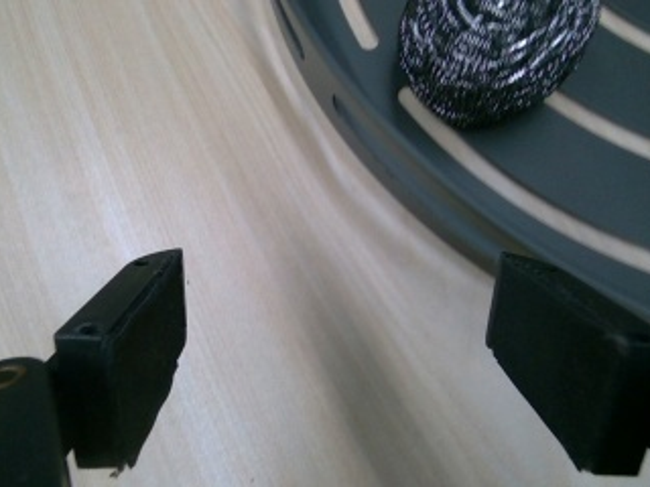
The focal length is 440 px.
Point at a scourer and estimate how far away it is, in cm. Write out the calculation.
Position in the image: (496, 53)
Endpoints: (401, 63), (575, 63)
Apparent size = 575 - 401 = 174 px
Actual size ≈ 5.5 cm
Distance from the camera = focal length * actual size / apparent size = 440 * 5.5 / 174 = 13.9 cm
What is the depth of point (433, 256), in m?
0.160
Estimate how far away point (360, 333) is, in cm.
15.7
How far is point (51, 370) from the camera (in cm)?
6.6
